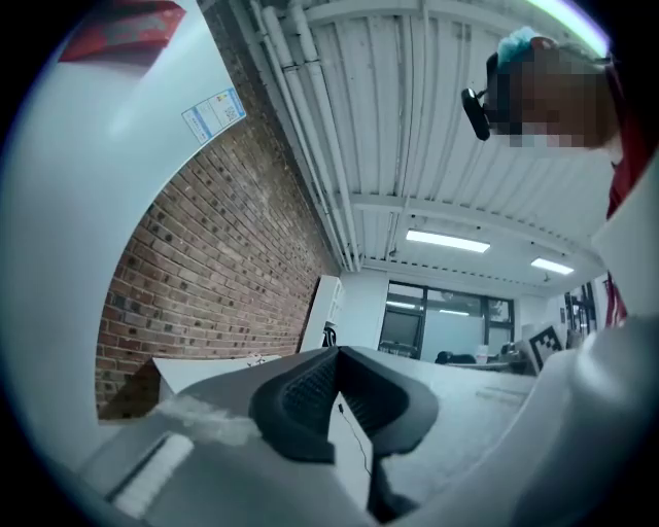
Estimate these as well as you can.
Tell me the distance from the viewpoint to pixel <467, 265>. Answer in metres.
~2.528 metres
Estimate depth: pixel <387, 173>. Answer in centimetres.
~158.2 centimetres
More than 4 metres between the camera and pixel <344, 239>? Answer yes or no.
No
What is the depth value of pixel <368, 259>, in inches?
~136.5 inches
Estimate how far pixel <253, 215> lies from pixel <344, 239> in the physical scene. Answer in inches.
~60.8 inches
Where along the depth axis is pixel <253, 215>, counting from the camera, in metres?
~1.005 metres
